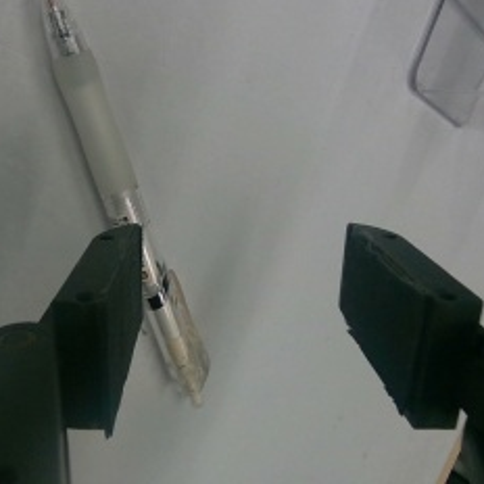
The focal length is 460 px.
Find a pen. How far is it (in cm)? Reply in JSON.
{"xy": [74, 65], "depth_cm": 11.5}
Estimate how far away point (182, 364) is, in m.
0.16
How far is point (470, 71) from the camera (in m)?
0.18
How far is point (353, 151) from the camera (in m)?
0.20
